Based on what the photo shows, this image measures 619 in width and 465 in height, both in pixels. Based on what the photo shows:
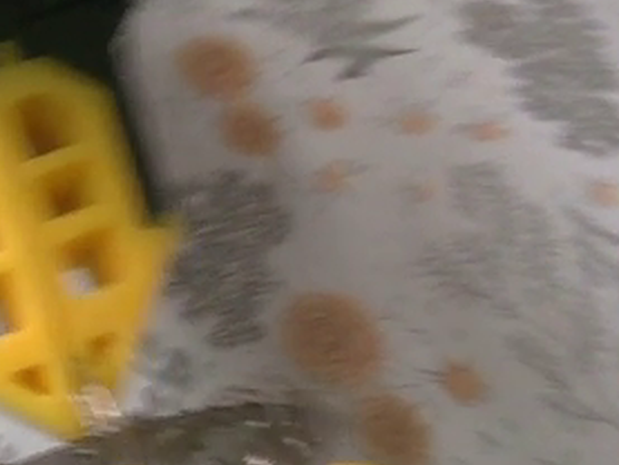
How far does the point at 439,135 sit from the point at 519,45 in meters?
0.090

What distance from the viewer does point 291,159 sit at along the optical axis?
39.2 centimetres

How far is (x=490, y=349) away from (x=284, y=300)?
3.35 inches

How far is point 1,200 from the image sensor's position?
0.133 metres

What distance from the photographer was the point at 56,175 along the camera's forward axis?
0.140m

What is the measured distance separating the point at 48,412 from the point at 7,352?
0.012 meters

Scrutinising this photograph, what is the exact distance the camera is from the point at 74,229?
0.141 m

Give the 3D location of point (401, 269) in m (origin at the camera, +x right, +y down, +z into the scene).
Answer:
(0.037, 0.015, 0.373)

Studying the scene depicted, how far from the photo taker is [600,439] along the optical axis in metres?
0.350

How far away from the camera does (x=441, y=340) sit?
14.08 inches

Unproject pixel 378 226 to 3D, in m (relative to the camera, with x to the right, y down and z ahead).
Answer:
(0.029, -0.003, 0.382)

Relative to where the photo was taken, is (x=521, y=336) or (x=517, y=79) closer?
(x=521, y=336)

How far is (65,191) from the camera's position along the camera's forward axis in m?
0.145

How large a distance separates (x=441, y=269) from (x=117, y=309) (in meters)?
0.248

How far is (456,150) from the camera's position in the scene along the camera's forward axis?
0.418m

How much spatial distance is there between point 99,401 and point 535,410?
0.241 m

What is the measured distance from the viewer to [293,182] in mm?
385

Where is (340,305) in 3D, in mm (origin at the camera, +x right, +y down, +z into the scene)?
(12, 29, 356)

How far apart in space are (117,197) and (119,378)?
3.1 centimetres
